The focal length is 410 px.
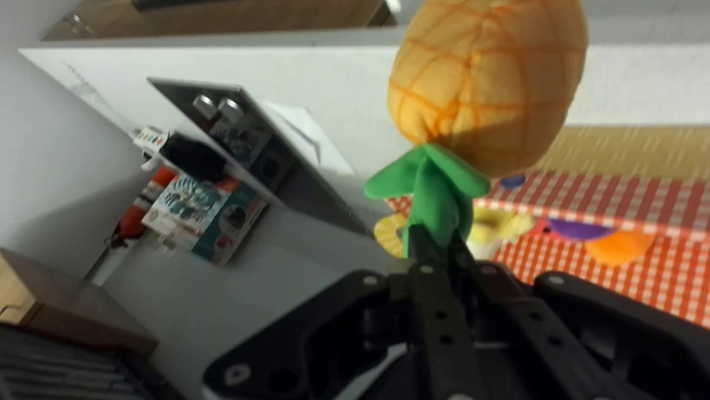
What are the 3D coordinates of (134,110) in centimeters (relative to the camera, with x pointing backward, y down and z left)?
(-110.3, -24.3, 60.1)

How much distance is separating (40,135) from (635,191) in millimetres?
1612

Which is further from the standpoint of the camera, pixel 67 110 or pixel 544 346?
pixel 67 110

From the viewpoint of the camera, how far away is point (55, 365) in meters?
0.901

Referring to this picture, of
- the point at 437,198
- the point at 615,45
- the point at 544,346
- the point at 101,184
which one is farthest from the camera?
the point at 101,184

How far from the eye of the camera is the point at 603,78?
0.918 ft

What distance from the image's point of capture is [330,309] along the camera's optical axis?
107mm

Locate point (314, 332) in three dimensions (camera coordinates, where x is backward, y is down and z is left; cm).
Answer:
(-9.8, 3.2, 1.0)

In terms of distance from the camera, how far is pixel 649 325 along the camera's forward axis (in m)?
0.100

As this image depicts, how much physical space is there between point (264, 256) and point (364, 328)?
112.3 centimetres

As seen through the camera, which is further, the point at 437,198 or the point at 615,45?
the point at 615,45

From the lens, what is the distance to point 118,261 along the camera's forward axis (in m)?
1.519

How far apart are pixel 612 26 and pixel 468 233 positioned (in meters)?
0.209

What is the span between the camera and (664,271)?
0.359 meters

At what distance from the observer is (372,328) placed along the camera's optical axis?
0.399ft

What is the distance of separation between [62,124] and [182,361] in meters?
0.885

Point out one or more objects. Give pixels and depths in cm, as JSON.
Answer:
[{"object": "box", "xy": [626, 152], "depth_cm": 28.4}, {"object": "plushy", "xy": [488, 83], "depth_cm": 13.9}]

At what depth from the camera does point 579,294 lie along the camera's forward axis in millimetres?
113
